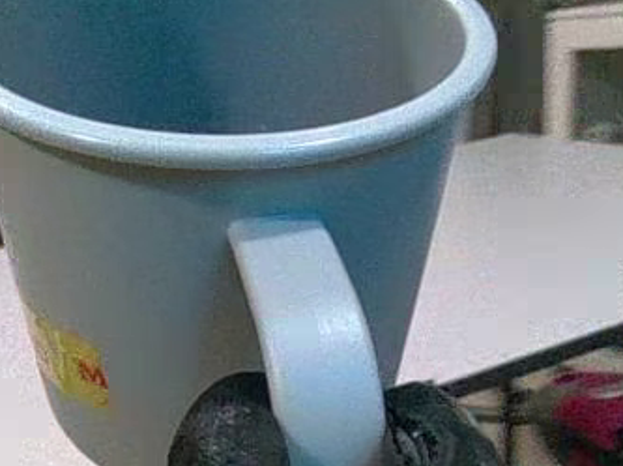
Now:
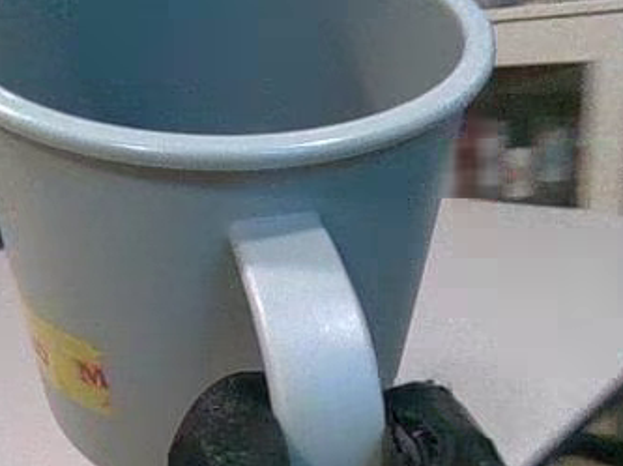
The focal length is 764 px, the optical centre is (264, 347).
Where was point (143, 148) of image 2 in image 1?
moved
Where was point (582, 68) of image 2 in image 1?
out of view
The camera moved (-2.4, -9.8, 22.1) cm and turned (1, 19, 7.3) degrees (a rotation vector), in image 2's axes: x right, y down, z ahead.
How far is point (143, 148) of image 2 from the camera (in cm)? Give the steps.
Same point in image 1: it moved, so can't triangulate
Estimated depth ≈ 8.5 cm
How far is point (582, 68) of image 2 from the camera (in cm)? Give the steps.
Same point in image 1: out of view, so can't triangulate
Estimated depth ≈ 101.6 cm
